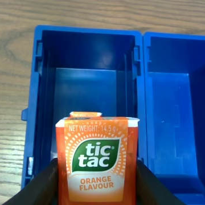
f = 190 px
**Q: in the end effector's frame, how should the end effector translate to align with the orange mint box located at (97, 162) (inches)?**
right 0.1, up 0.6

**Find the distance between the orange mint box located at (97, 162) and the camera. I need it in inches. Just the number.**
3.2

